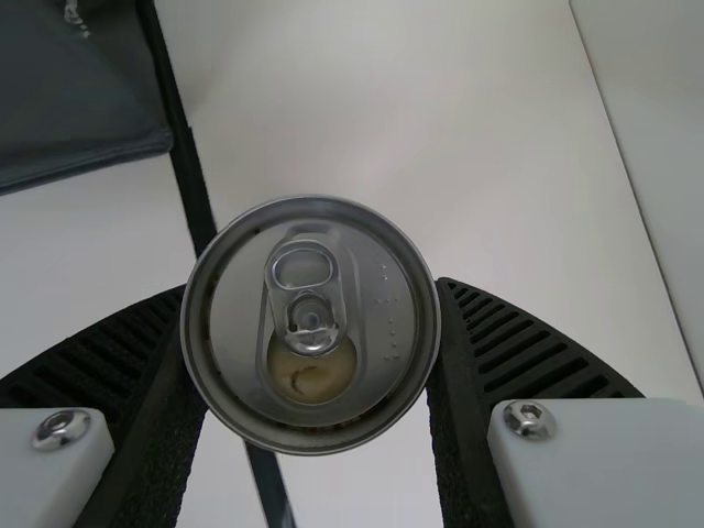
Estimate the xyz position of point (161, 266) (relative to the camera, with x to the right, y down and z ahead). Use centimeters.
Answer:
(-12.6, 0.2, 28.3)

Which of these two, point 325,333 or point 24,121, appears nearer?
point 325,333

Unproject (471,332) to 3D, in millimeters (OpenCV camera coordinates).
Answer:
(26, 15, 93)

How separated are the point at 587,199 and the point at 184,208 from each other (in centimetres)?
28.1

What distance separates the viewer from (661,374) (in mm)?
301

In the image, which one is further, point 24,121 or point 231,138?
point 231,138

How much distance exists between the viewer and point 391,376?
3.56 inches

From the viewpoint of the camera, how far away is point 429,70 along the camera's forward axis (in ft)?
1.004

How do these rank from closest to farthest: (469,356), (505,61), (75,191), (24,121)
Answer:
1. (469,356)
2. (24,121)
3. (75,191)
4. (505,61)

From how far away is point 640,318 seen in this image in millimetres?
303

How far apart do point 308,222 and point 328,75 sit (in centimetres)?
23.9

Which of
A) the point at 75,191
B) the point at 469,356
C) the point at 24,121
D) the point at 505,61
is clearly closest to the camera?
the point at 469,356

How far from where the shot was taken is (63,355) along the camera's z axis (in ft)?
0.269

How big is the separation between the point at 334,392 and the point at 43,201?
0.285m

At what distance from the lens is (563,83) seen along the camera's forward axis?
313mm

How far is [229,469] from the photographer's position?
0.905ft

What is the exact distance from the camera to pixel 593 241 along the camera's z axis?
30.5cm

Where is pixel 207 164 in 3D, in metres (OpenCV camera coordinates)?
(-0.098, -0.067, 0.290)

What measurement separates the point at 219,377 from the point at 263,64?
267 mm

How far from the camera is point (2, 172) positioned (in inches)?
10.44

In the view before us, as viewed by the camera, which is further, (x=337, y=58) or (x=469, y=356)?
(x=337, y=58)

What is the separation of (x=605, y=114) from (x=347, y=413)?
32.4 centimetres

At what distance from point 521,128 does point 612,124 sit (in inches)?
2.78
